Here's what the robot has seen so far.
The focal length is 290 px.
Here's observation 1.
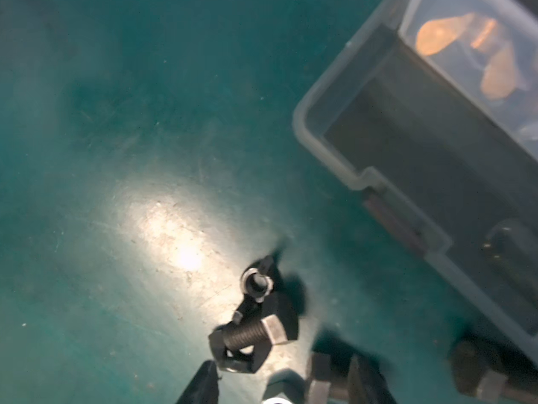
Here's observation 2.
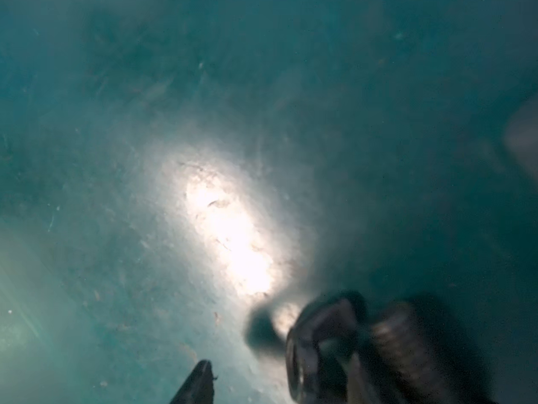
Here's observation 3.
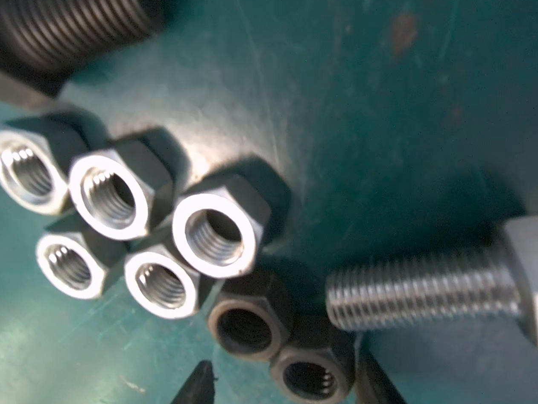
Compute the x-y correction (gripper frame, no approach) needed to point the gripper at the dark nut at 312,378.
Right: 0.008 m, then up: 0.007 m.
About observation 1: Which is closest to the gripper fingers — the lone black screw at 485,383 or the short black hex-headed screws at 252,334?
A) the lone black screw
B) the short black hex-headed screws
B
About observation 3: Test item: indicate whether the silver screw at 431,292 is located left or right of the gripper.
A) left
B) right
B
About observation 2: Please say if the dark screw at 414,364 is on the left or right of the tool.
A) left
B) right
B
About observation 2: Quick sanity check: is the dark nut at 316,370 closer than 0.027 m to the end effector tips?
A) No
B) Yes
B
